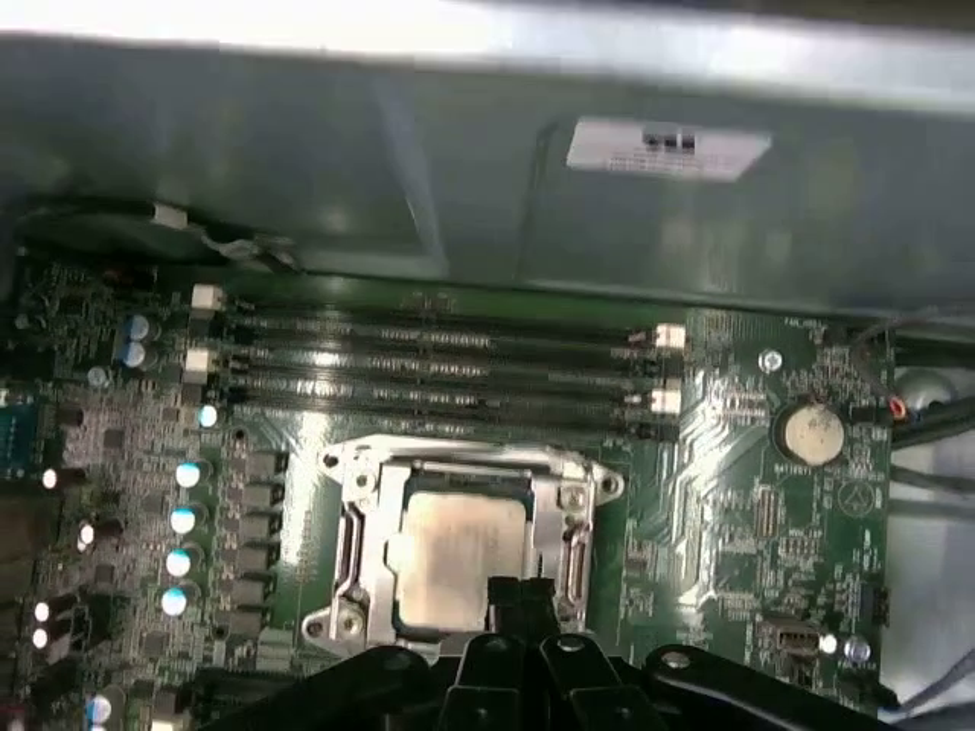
1. Can you estimate how wide the round coin battery actually is? No need to be exact.
1 inch.
2. How far back from the lens is the round coin battery? No need to be exact.
8 inches.
3. Estimate the distance from the camera to the cpu cover. No need to be exact.
8 inches.
4. Calculate the distance from the round coin battery at x=811, y=434 to the cpu cover at x=459, y=468. No need to be exact.
5 inches.
